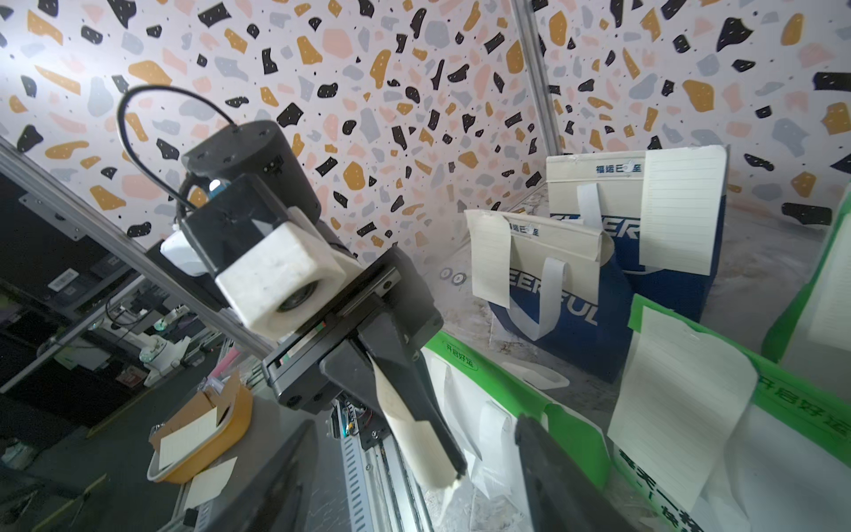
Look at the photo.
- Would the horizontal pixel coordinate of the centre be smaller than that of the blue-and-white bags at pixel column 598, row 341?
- yes
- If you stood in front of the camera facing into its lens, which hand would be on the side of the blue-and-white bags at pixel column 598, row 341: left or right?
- left
